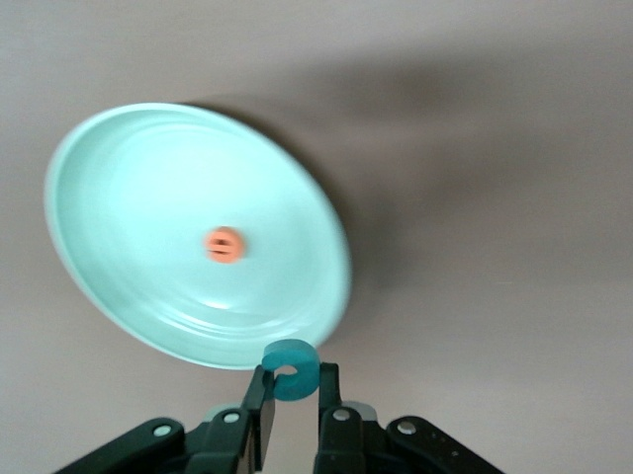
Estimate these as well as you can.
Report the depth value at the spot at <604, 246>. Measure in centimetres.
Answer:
21.7 centimetres.
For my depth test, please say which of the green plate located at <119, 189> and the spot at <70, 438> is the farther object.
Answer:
The spot at <70, 438>.
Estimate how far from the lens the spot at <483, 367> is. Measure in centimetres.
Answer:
27.9 centimetres.
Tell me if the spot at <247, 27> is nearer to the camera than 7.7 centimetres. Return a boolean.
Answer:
False
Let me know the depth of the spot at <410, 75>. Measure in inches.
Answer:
7.5 inches.
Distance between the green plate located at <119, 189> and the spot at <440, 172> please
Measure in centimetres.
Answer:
20.1 centimetres.
